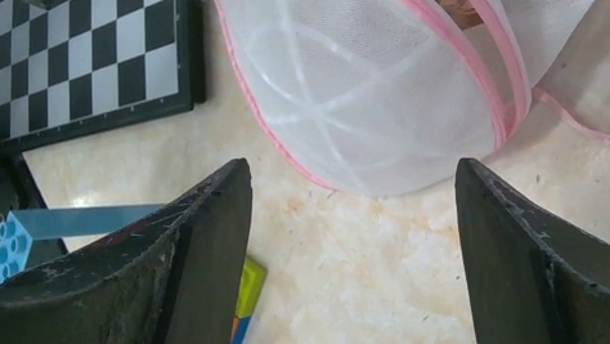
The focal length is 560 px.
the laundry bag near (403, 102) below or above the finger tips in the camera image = Above.
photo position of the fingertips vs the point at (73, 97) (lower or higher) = Lower.
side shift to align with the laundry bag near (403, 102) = 1.8 centimeters right.
